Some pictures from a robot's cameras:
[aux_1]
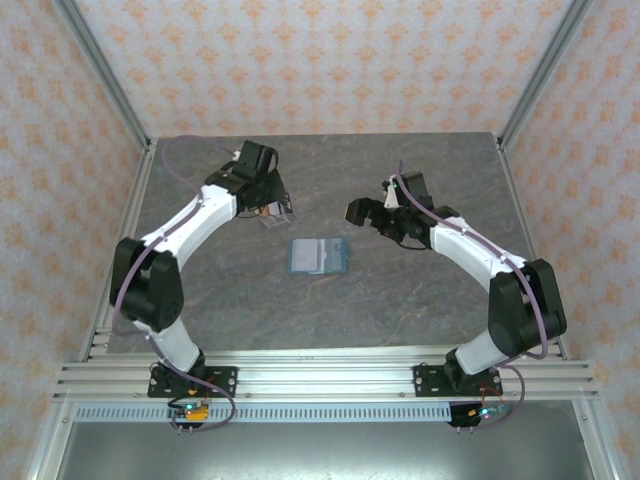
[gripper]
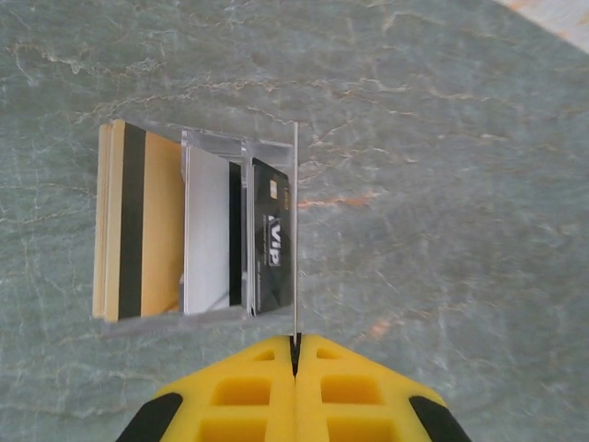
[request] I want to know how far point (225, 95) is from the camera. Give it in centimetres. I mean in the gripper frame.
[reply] 25.5 centimetres
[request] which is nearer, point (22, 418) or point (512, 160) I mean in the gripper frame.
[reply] point (22, 418)
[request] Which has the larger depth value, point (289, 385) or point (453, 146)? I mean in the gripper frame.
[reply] point (453, 146)
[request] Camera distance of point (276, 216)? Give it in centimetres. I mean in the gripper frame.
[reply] 22.3 centimetres
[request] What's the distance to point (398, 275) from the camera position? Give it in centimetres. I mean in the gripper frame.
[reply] 28.9 centimetres
